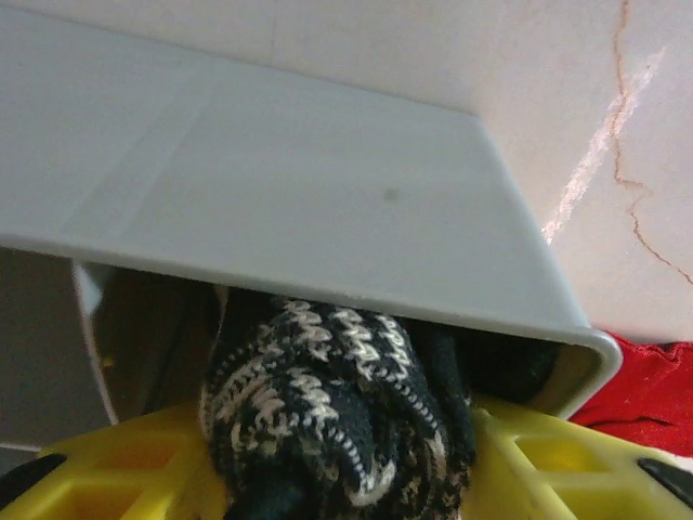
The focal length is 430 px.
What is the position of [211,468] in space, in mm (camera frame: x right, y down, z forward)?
(-21, 33, 66)

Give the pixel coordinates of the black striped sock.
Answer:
[326, 379]

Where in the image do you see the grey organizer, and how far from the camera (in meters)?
(272, 195), 0.071 meters

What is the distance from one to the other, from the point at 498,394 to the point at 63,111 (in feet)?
0.316

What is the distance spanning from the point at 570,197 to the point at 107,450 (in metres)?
0.139

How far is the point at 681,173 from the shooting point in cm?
12.9

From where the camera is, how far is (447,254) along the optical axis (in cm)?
6.8

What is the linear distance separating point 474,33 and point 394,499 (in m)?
0.103

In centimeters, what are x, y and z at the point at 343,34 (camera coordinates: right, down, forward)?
(0.0, -5.6, 10.4)

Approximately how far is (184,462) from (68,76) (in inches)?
3.01

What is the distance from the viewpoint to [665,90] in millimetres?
112

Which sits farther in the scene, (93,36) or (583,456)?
(93,36)

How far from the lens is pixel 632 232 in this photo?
144mm

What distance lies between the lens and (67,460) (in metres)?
0.062

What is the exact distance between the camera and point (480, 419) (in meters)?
0.073

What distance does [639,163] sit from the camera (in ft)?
0.415

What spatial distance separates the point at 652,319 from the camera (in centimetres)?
17.5

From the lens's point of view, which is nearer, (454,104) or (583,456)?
(583,456)

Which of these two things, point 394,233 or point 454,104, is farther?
point 454,104
